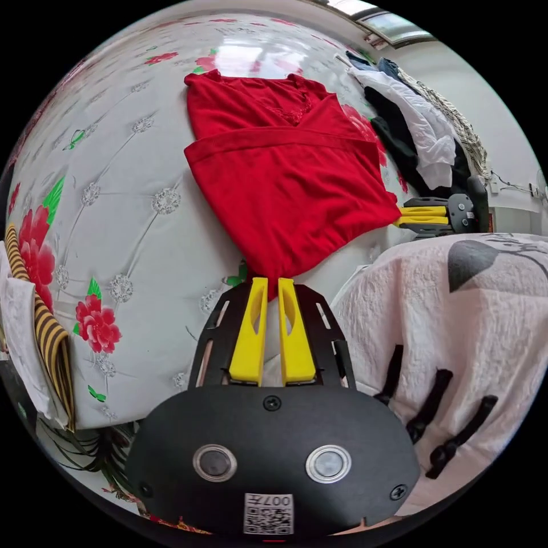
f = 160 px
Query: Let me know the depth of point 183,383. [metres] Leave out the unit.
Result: 0.147
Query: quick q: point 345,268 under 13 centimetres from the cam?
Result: No
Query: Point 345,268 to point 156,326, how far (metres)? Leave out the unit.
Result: 0.259
